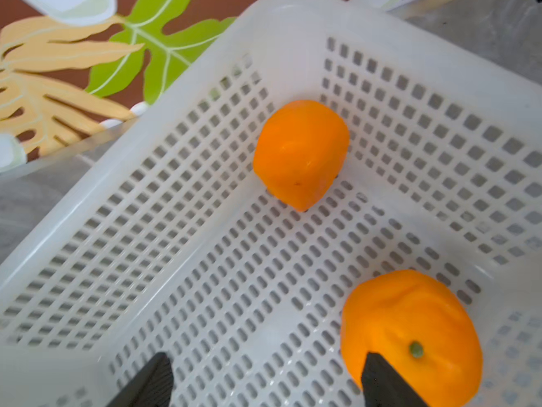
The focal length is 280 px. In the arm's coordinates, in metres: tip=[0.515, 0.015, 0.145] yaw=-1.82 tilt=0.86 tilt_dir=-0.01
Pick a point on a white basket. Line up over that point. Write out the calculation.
White basket: at (493, 188)
Spot straight below the gripper: (310, 343)
Gap right in the picture ≈ 0.114 m
Gap up in the picture ≈ 0.081 m
Picture right, in the arm's axes = (cos(yaw), sin(yaw)) = (cos(-1.82), sin(-1.82)) = (-0.247, -0.969)
Picture up, in the arm's axes = (-sin(yaw), cos(yaw)) = (0.969, -0.247)
Move = gap right × picture right + gap up × picture up = 0.114 × (-0.247, -0.969) + 0.081 × (0.969, -0.247) = (0.050, -0.130) m
Target = tip + move = (0.515, 0.015) + (0.050, -0.130) = (0.565, -0.115) m
Length of the move = √(0.050² + (-0.130)²) = 0.139 m
Lined up already (within 0.02 m)? 0.139 ≥ 0.02, so no
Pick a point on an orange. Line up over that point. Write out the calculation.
Orange: at (303, 140)
Spot straight below the gripper: (310, 343)
Gap right in the picture ≈ 0.011 m (as if seen from straight overhead; perspective puts the point's pixel left of the landing spot)
Gap up in the picture ≈ 0.116 m
Picture right, in the arm's axes = (cos(yaw), sin(yaw)) = (cos(-1.82), sin(-1.82)) = (-0.247, -0.969)
Picture up, in the arm's axes = (-sin(yaw), cos(yaw)) = (0.969, -0.247)
Move = gap right × picture right + gap up × picture up = 0.011 × (-0.247, -0.969) + 0.116 × (0.969, -0.247) = (0.110, -0.039) m
Target = tip + move = (0.515, 0.015) + (0.110, -0.039) = (0.625, -0.024) m
Length of the move = √(0.110² + (-0.039)²) = 0.117 m
Lined up already (within 0.02 m)? 0.117 ≥ 0.02, so no
